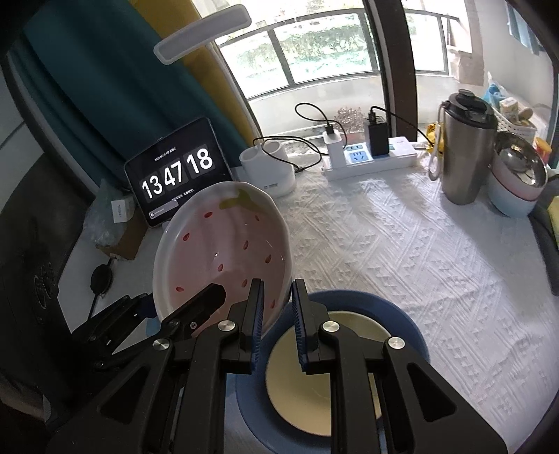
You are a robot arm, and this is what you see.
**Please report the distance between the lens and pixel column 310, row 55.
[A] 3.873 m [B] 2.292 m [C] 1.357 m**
C

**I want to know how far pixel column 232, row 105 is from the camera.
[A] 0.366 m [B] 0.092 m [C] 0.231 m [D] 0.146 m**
A

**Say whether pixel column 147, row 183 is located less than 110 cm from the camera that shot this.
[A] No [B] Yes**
B

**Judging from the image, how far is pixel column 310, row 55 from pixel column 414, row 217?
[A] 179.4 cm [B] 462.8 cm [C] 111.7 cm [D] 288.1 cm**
A

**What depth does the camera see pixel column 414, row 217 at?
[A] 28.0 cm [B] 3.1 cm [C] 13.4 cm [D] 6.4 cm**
A

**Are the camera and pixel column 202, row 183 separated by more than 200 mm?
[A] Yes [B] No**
A

